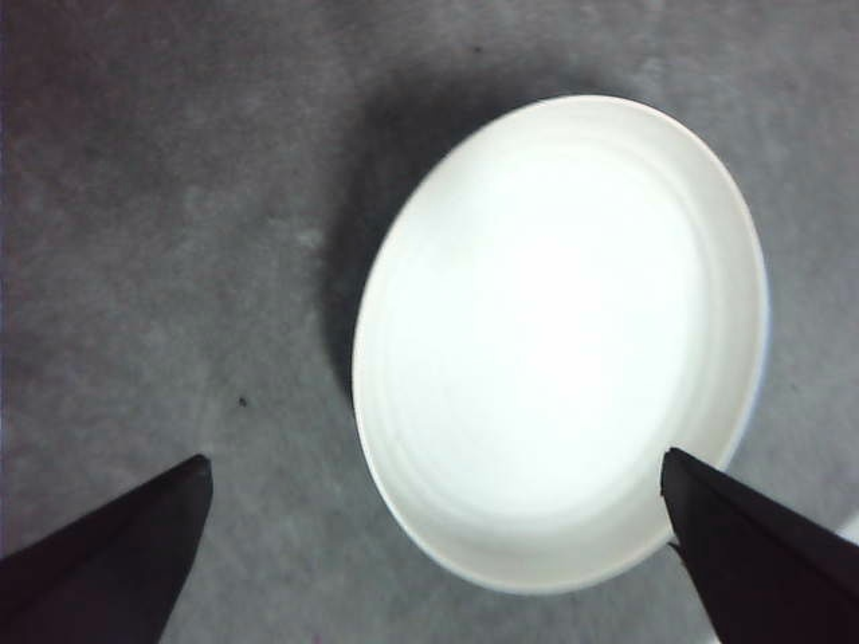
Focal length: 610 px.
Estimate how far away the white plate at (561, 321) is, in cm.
24.6
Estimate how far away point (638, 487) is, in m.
0.29
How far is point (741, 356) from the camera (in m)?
0.29
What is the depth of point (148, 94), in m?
0.21
